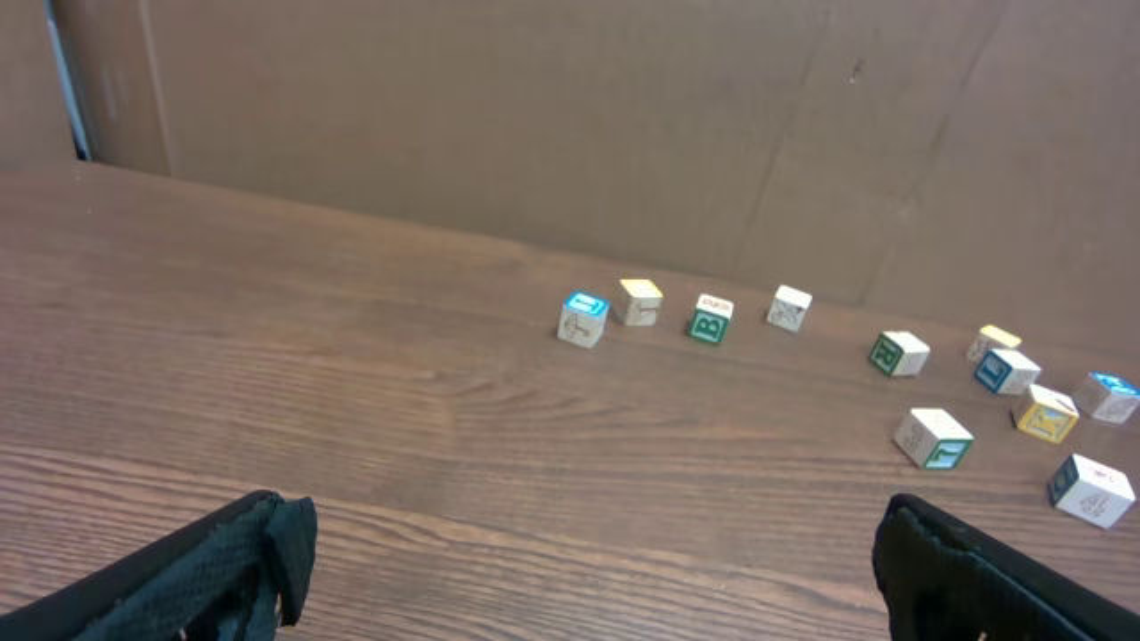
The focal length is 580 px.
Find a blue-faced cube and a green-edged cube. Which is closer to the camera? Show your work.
Blue-faced cube: at (932, 437), depth ≈ 39.3 cm
Green-edged cube: at (715, 308), depth ≈ 49.5 cm
Depths: 39.3 < 49.5
Answer: blue-faced cube
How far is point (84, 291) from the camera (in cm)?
41.6
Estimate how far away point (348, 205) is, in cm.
65.2
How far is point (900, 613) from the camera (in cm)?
8.4
